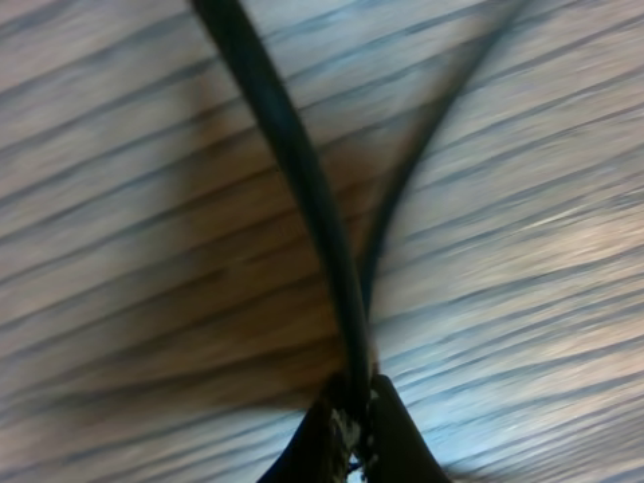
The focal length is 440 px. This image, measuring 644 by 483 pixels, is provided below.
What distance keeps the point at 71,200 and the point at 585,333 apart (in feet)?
0.371

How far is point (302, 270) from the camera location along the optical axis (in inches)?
3.57

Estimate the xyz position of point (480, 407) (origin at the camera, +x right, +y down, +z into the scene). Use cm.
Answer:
(3.8, 3.9, 10.0)

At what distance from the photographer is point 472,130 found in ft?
0.281

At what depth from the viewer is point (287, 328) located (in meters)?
0.093

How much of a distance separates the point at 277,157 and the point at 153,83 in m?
0.025

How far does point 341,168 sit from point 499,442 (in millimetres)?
76

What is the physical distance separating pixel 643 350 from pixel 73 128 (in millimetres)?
133

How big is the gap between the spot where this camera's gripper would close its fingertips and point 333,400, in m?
0.018

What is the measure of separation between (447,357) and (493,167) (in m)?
0.043

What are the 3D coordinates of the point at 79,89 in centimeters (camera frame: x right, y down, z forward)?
(-4.3, -2.7, 8.2)

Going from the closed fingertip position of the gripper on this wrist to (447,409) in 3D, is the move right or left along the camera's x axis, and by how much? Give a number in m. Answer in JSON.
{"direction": "right", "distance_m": 0.021}

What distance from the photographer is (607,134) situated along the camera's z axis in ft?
0.285

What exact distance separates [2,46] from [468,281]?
0.097 meters

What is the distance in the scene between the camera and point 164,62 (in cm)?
8.1

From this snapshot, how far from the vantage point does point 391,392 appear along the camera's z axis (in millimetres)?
81

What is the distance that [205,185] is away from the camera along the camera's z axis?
0.086 meters

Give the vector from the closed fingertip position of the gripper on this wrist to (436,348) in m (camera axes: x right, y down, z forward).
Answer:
(0.018, -0.010, 0.001)

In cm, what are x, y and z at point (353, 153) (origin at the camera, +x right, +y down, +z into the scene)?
(0.6, -1.7, 8.6)

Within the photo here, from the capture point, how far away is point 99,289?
0.090 metres

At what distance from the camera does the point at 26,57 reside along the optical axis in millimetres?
80
